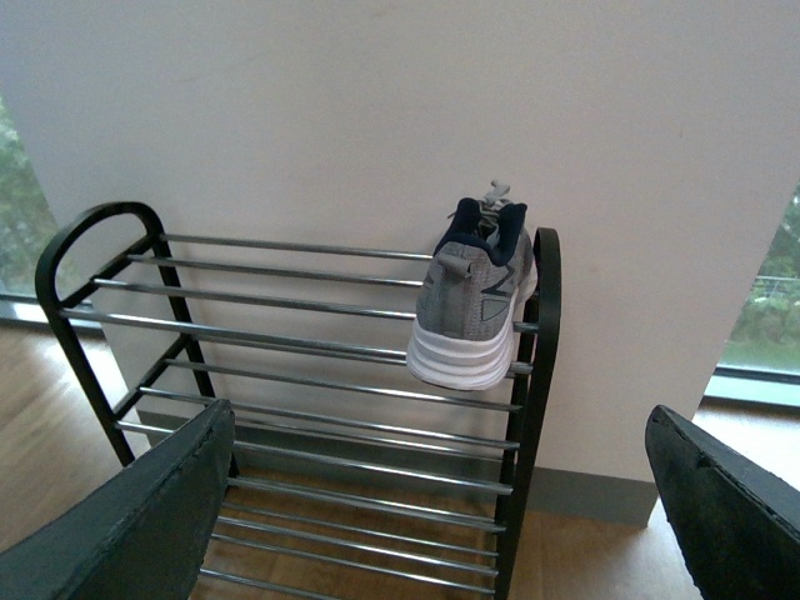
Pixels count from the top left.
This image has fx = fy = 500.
depth at the grey sneaker (centimetres) = 34
the grey sneaker left-right relation to gripper = right
